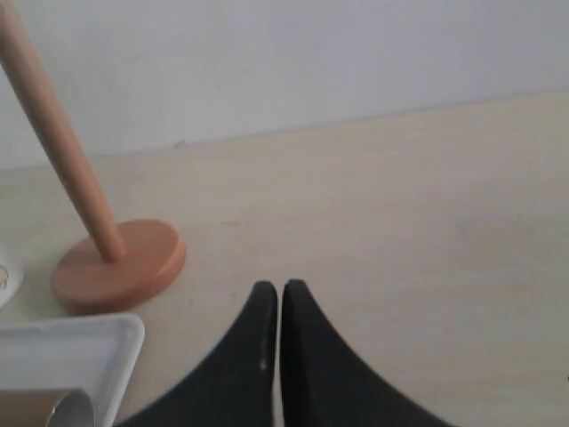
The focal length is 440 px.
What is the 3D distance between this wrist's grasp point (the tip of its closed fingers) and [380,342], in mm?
225

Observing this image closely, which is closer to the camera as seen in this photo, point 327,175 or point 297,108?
point 327,175

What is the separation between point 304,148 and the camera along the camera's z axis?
24.23 inches

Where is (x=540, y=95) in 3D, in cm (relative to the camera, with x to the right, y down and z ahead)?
(35.9, -13.9, 61.9)

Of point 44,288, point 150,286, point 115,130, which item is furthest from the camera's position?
point 115,130

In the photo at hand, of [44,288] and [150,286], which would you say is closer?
[150,286]

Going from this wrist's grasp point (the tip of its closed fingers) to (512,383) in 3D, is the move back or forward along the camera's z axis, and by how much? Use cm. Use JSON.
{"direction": "forward", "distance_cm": 15.6}

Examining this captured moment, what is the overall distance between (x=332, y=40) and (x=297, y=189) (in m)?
0.22

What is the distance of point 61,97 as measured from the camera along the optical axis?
2.153 feet

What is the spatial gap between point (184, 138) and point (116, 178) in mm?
119

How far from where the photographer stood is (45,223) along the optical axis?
564mm

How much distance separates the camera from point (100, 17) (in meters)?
0.59

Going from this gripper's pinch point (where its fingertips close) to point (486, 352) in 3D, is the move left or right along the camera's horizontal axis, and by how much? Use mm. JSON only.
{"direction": "right", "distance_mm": 137}

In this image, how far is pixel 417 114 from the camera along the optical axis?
0.64 m

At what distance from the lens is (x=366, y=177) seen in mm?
518

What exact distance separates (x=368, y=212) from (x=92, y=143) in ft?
1.54

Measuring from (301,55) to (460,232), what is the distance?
1.098ft

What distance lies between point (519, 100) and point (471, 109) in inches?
2.67

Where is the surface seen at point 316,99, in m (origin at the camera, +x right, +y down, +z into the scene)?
(0.048, -0.141, 0.643)

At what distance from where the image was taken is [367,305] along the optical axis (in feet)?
1.15

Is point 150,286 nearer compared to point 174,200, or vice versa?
point 150,286

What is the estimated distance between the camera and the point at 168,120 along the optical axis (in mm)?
671

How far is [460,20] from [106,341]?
55.5cm

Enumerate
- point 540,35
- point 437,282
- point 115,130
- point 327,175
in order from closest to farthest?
point 437,282 → point 327,175 → point 540,35 → point 115,130

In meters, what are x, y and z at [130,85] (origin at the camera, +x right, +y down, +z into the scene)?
(-0.223, -0.159, 0.642)

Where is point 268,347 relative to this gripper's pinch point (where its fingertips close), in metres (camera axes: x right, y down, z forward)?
(-0.002, -0.003, -0.036)

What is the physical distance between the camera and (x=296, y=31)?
1.940ft
